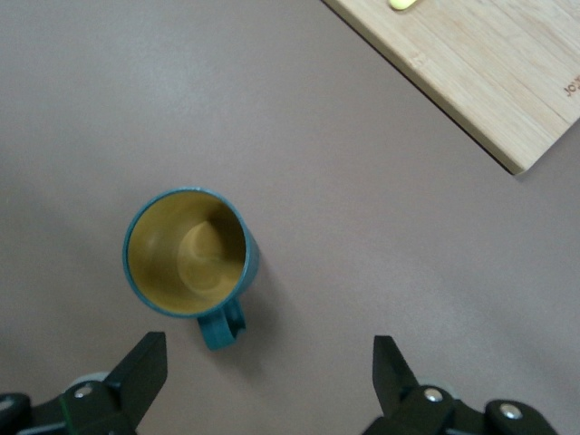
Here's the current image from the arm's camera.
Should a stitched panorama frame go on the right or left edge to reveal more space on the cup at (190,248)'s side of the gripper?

Left.

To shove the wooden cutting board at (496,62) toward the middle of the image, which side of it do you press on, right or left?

Right.

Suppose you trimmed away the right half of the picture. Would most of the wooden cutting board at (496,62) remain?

No.

